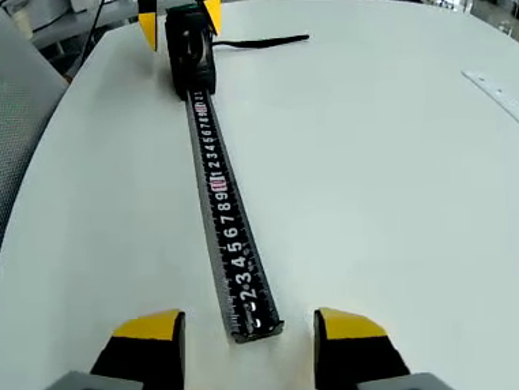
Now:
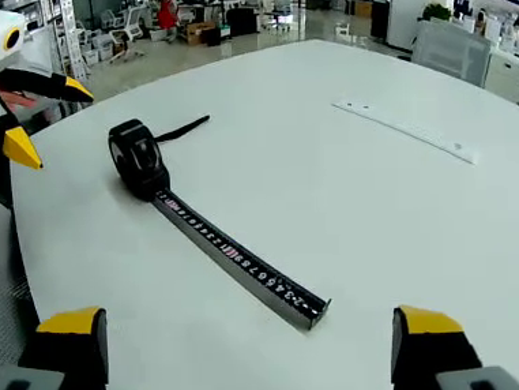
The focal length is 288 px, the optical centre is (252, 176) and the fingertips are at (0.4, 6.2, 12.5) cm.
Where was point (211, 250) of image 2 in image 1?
[200, 172]
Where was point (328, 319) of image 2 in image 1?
[271, 339]
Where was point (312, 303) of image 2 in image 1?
[262, 310]
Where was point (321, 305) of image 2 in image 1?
[270, 321]
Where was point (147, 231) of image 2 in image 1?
[161, 129]
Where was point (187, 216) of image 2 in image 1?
[206, 125]
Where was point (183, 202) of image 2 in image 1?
[213, 110]
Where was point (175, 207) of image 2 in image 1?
[200, 112]
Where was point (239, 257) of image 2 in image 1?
[223, 194]
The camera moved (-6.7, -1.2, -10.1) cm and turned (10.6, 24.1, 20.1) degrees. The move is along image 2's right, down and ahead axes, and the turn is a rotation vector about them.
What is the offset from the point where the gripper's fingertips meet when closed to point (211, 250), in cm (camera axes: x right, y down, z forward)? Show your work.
Same point in image 1: (200, 172)
Lens distortion: small
With the camera's turn undone = (200, 172) rotated by (-10.6, -24.1, -20.1) degrees = (68, 277)
Shift in x = 68 − 211 = -143 px
Pixels from centre = 68 − 252 = -184 px
Depth = (focal length × move right − pixels from centre × move ahead) / shift = (288 × (-6.7) − (-184) × (-10.1)) / (-143) = (-1929.6 − 1858.4) / (-143) = -3788 / (-143) = 26.5 cm
Right of the camera ≈ -3.8 cm
Down from the camera ≈ 7.0 cm
Offset = (right, down, depth) − fingertips = (-3.8, 7.0, 26.5) − (0.4, 6.2, 12.5) = (-4.2, 0.8, 14.0) cm
Would the fingertips close on that exact spot? no
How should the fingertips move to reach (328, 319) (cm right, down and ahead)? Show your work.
Same point in image 1: (271, 339)
Lens distortion: significant, but it mostly cancels in the depth
With the camera's turn undone = (271, 339) rotated by (-10.6, -24.1, -20.1) degrees = (219, 425)
Shift in x = 219 − 328 = -109 px
Pixels from centre = 219 − 252 = -33 px
Depth = (focal length × move right − pixels from centre × move ahead) / shift = (288 × (-6.7) − (-33) × (-10.1)) / (-109) = (-1929.6 − 333.3) / (-109) = -2262.9 / (-109) = 20.8 cm
Right of the camera ≈ 6.2 cm
Down from the camera ≈ 11.7 cm
Offset = (right, down, depth) − fingertips = (6.2, 11.7, 20.8) − (0.4, 6.2, 12.5) = (5.8, 5.5, 8.3) cm
Would the fingertips close on that exact spot? no
